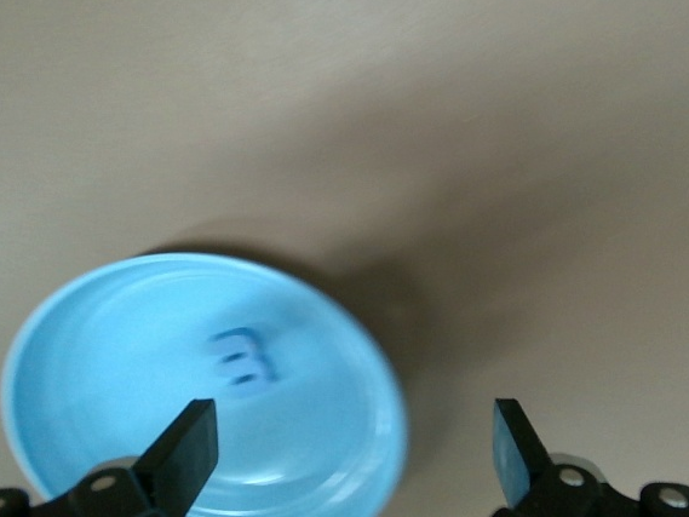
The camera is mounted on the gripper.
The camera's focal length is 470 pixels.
Relative to my fingers, the blue plate at (80, 348) is on my left.
In the pointing direction, the distance still to close between the jaws and the blue plate at (80, 348) is 7.5 cm.
